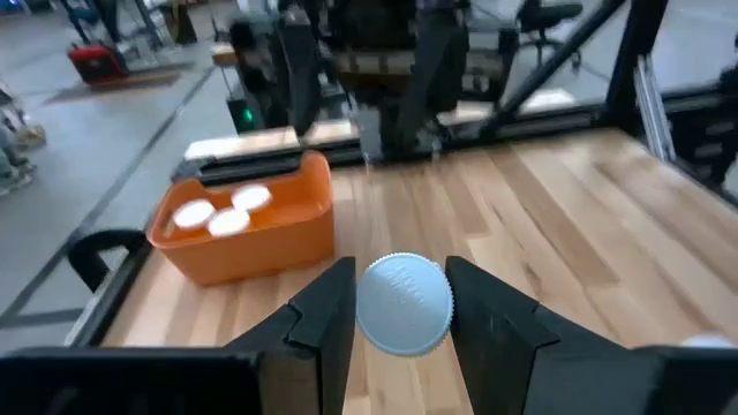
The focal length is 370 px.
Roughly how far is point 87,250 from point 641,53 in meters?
0.802

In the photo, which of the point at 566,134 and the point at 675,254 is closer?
the point at 675,254

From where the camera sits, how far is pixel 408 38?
0.238 m

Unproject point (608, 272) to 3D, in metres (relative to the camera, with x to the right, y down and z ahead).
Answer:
(0.243, 0.064, 0.381)

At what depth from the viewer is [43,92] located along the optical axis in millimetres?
3992

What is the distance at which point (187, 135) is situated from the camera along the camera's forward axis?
2.846m

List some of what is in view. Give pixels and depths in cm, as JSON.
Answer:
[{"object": "cap", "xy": [403, 302], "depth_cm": 9.3}, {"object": "orange bin", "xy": [249, 225], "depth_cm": 42.2}]

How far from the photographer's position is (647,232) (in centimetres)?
41.8

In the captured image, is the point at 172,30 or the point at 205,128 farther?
the point at 172,30

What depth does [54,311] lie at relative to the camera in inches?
61.44

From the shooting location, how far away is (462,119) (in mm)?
638

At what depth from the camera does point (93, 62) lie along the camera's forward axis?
157.14 inches

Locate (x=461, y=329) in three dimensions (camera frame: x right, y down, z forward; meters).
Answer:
(0.022, 0.028, 0.089)

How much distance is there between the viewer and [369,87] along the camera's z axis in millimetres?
242

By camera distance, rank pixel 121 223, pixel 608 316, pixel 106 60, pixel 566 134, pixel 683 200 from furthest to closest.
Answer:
pixel 106 60 > pixel 121 223 > pixel 566 134 > pixel 683 200 > pixel 608 316

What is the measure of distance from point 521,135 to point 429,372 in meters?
0.428

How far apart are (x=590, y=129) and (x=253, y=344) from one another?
681 millimetres

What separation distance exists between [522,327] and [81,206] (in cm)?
276.5
